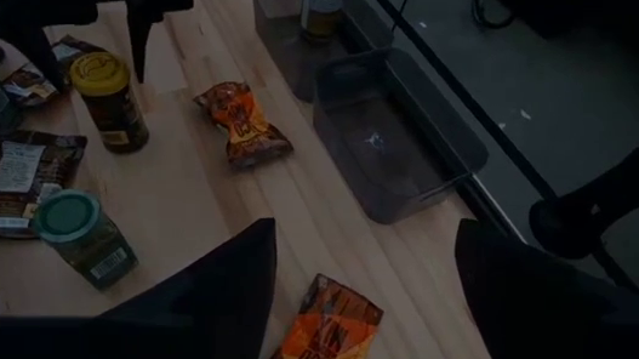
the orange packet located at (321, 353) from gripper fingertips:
0.290 m
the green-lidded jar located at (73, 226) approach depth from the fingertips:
0.155 m
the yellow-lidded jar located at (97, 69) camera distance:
0.366 m
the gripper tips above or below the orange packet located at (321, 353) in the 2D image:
above
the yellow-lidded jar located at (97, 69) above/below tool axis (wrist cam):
up: 0.013 m
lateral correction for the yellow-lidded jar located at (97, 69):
left: 0.232 m
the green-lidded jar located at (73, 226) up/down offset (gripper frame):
down: 0.084 m
